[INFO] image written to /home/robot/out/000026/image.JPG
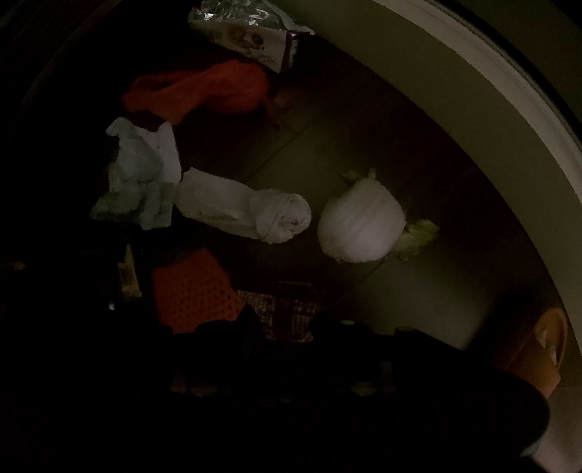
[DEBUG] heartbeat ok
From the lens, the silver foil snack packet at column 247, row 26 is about 0.20m away.
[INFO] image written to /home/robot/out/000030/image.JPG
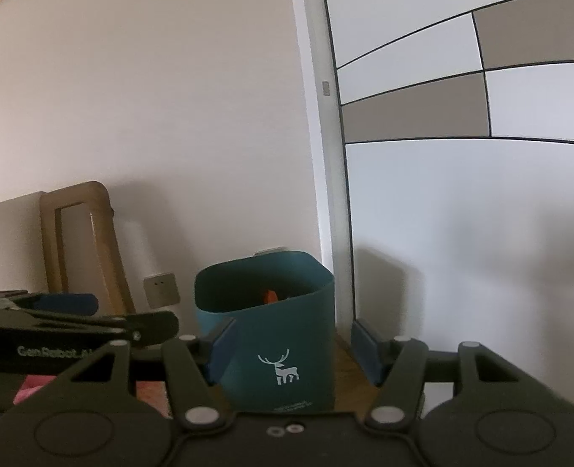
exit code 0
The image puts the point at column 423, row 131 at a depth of 0.47m.
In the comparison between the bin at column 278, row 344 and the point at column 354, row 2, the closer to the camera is the bin at column 278, row 344.
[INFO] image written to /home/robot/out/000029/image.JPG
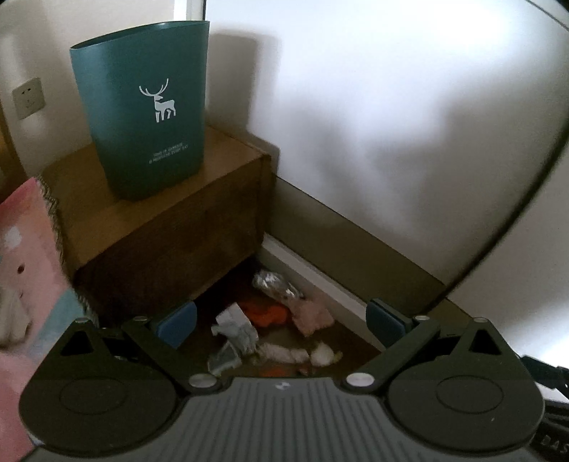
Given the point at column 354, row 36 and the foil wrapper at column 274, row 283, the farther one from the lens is the foil wrapper at column 274, row 283.
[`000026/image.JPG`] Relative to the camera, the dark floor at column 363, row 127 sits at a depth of 0.22m.
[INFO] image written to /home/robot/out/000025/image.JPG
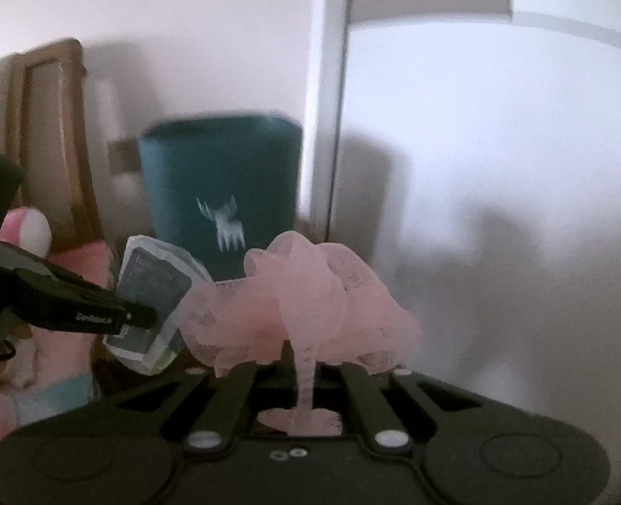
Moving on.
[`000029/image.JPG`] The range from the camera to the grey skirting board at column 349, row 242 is 0.69m.
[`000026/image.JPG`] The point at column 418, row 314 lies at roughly 0.22m from the camera.
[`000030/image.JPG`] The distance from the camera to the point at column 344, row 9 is 0.58m.
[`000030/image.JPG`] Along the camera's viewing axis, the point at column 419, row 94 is 0.46m out.
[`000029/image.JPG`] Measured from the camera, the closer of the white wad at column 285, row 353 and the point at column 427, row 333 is the point at column 427, row 333.
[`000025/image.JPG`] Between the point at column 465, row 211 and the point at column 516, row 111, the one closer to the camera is the point at column 516, row 111.
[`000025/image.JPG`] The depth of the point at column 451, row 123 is 0.39m.
